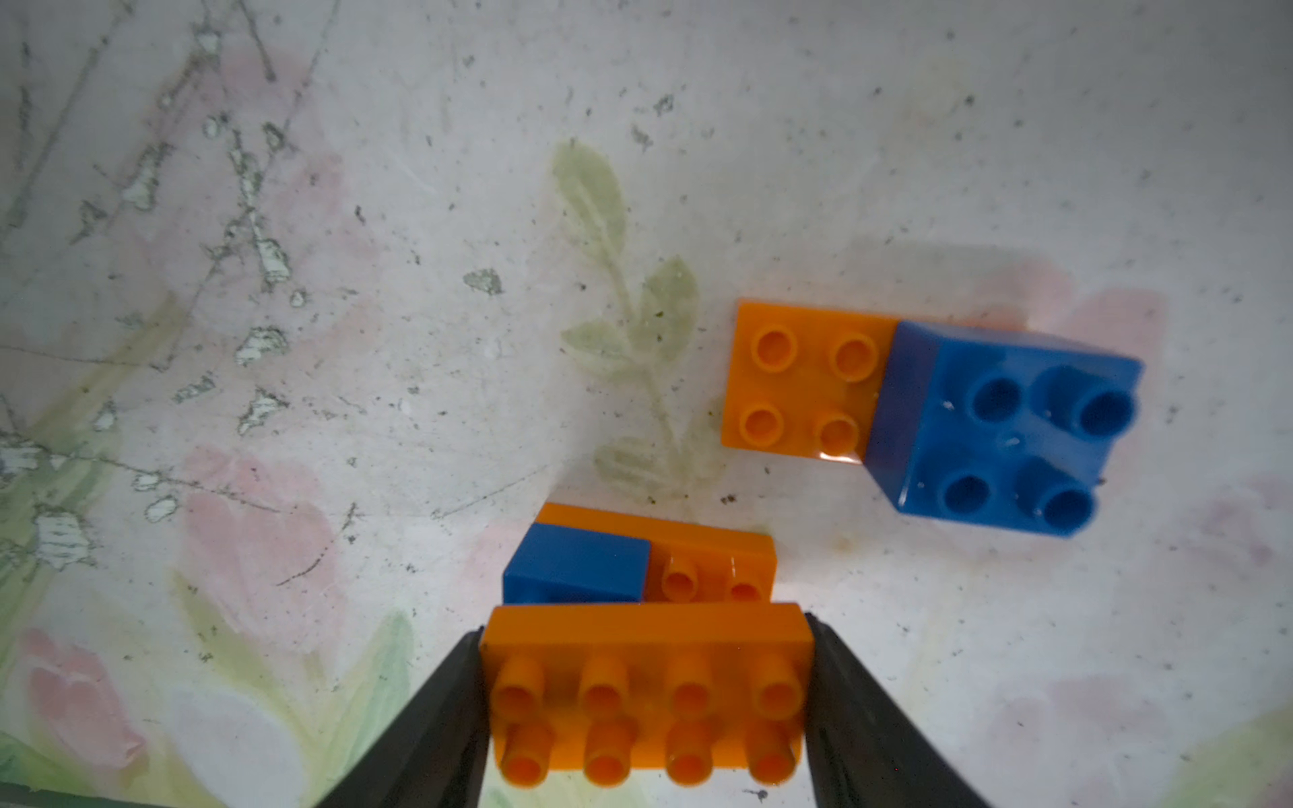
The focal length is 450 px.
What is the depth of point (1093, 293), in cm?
9.6
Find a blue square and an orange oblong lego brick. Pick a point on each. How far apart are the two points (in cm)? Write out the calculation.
Blue square: at (574, 567), depth: about 10.6 cm
Orange oblong lego brick: at (643, 699), depth: about 8.5 cm
Offset in the image plane: about 2.2 cm
Depth offset = 10.6 - 8.5 = 2.1 cm
Straight-line distance = sqrt(offset in the image plane^2 + depth offset^2) = sqrt(2.2^2 + 2.1^2) = 3.0 cm
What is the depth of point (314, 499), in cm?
13.8
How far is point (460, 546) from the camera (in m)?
0.136
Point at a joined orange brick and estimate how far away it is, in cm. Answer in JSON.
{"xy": [806, 379], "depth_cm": 9.8}
